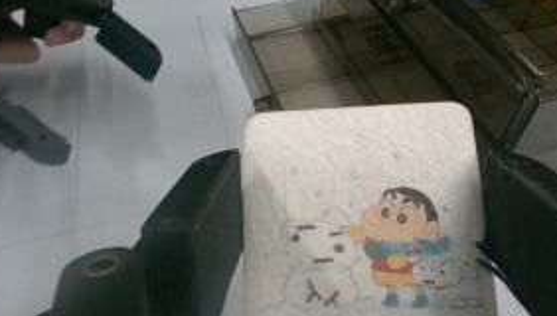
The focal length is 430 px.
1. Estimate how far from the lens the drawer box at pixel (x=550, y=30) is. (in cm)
The depth of the drawer box at pixel (x=550, y=30) is 22.8 centimetres.
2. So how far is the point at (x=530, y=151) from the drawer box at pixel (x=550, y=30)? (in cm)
The drawer box at pixel (x=550, y=30) lies at a distance from the point at (x=530, y=151) of about 10.7 centimetres.
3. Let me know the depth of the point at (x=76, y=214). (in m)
From where the picture was taken, the point at (x=76, y=214) is about 0.251 metres away.
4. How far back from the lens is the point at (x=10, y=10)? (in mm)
The point at (x=10, y=10) appears at a camera distance of 277 millimetres.
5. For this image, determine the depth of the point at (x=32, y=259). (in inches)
The point at (x=32, y=259) appears at a camera distance of 9.2 inches.
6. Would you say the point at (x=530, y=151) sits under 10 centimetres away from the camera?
No.
